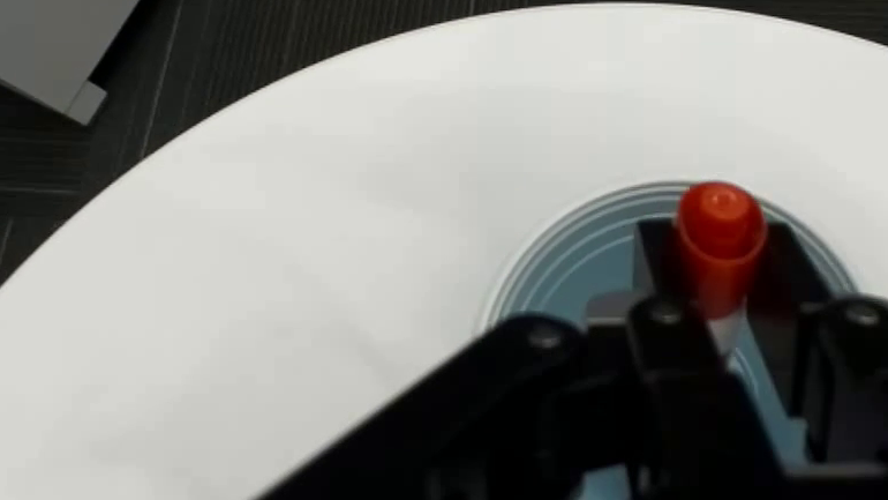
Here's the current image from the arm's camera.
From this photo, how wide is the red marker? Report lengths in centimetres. 1.3 centimetres
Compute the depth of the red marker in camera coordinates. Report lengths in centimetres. 15.2 centimetres
